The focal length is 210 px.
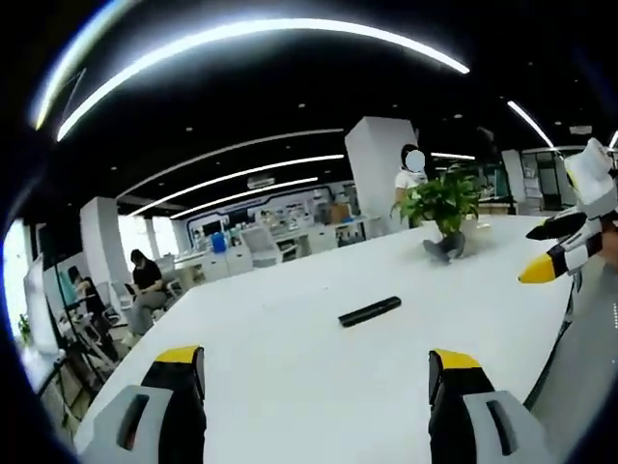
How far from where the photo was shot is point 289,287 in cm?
74.2

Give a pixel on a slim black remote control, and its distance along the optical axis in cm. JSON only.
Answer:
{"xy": [370, 311], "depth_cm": 42.5}

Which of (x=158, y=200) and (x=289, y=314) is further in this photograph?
(x=158, y=200)

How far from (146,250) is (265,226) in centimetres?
342.3

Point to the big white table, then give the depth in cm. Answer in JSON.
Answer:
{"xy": [290, 358], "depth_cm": 33.8}

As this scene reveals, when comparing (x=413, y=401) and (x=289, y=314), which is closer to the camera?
(x=413, y=401)

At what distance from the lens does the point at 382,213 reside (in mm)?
3071

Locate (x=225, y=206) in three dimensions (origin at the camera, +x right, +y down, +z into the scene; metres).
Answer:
(-2.116, -0.946, 4.200)

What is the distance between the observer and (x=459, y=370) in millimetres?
65

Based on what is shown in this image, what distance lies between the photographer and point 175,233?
3922 millimetres

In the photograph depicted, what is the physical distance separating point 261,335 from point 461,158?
4.199 m

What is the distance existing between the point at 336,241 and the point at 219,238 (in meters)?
1.864

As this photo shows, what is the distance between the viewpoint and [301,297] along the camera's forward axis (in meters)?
0.622

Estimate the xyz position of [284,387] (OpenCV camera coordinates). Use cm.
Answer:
(-5.5, 21.7, 26.4)

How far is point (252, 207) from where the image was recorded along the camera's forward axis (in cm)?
422.1

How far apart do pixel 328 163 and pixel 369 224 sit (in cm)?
191.1

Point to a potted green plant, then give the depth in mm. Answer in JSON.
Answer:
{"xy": [442, 205], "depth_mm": 627}

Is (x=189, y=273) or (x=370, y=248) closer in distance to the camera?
(x=370, y=248)

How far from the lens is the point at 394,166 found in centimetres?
284.2

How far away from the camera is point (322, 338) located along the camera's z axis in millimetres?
383
